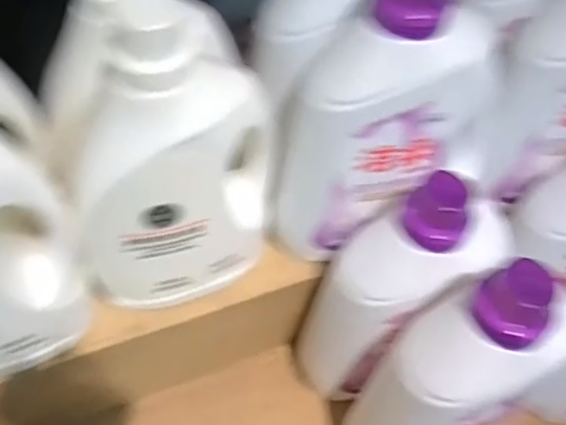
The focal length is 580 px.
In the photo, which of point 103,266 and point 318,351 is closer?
point 103,266

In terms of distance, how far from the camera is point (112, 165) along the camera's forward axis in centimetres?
47.6

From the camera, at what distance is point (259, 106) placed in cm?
49.2

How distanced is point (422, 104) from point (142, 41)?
240 millimetres

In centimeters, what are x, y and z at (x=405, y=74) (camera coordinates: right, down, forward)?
(10.3, -11.7, 49.0)

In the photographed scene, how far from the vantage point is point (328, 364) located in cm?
69.9

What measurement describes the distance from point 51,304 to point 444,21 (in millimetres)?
422

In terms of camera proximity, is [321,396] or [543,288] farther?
[321,396]

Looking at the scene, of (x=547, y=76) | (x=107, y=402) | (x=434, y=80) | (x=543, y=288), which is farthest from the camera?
(x=107, y=402)

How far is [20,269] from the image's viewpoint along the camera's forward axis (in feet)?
1.604

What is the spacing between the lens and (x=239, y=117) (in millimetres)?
472

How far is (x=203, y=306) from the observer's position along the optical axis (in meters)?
0.620

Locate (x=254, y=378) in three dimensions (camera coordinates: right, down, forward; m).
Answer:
(-0.035, 0.204, 0.713)

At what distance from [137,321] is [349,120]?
29.6 cm

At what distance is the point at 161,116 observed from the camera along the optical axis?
1.480 ft

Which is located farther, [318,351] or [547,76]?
[318,351]

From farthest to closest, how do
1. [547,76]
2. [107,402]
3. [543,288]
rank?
[107,402]
[547,76]
[543,288]

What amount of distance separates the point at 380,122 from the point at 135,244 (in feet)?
0.788

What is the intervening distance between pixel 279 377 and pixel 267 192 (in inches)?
10.06

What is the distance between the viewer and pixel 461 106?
52.4cm

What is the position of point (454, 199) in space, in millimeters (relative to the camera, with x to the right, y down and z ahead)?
(148, -12, 499)

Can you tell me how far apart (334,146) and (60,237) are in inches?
9.96

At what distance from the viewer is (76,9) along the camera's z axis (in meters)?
0.488
